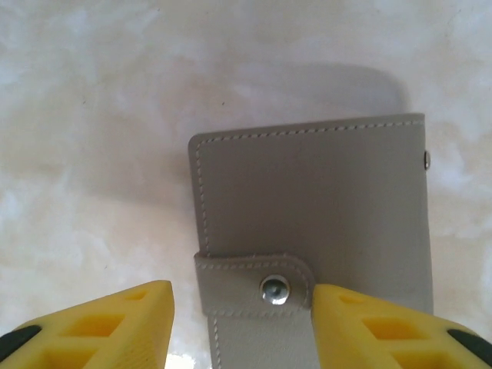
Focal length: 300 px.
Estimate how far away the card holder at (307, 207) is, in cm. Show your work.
True size ≈ 7.7 cm
Edge pixels: (195, 256), (429, 235)
Apparent size = √((429 - 195)² + (256 - 235)²) = 235 px
Depth = focal length × true size / apparent size = 300 × 7.7 / 235 = 9.8 cm
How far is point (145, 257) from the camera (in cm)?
12.4
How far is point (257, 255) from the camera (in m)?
0.098
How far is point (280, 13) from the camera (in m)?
0.110
